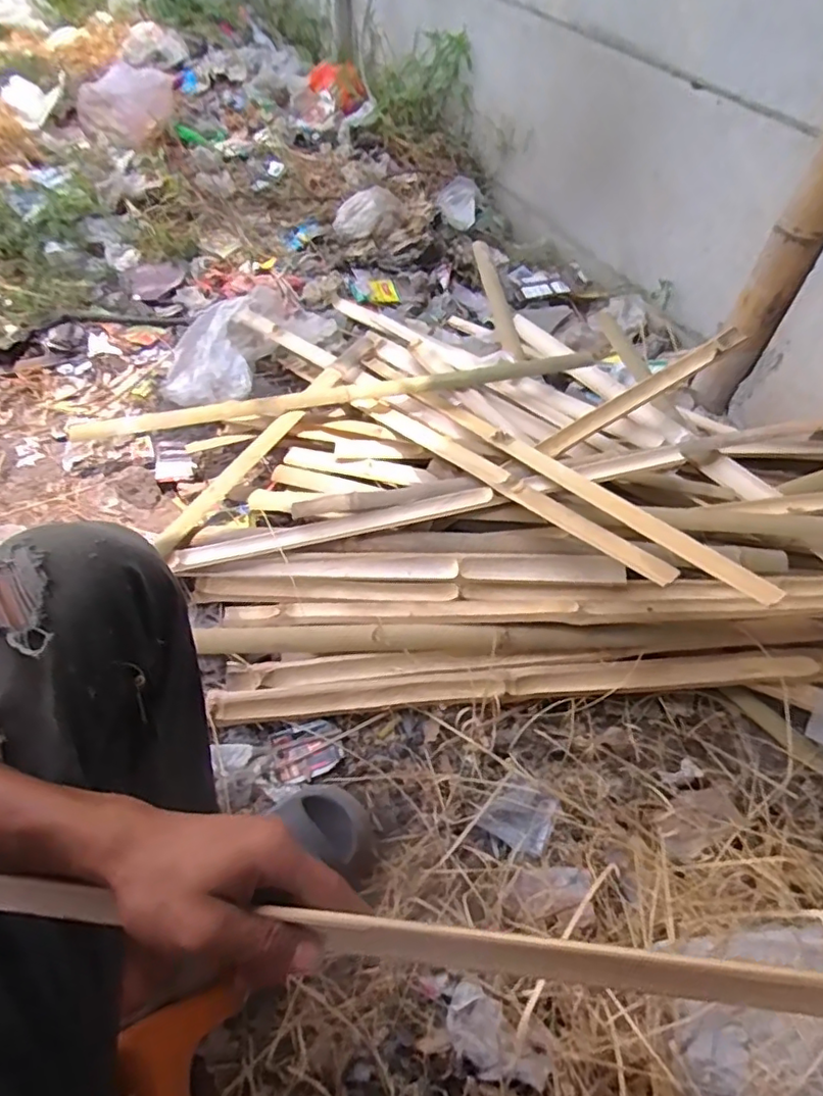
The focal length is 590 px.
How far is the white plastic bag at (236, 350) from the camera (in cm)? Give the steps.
Edges: (168, 404), (302, 309)
Real size ≈ 33.3 cm
Apparent size = √((302 - 168)² + (404 - 309)²) = 164 px
Depth = focal length · real size / apparent size = 590 · 33.3 / 164 = 119.8 cm
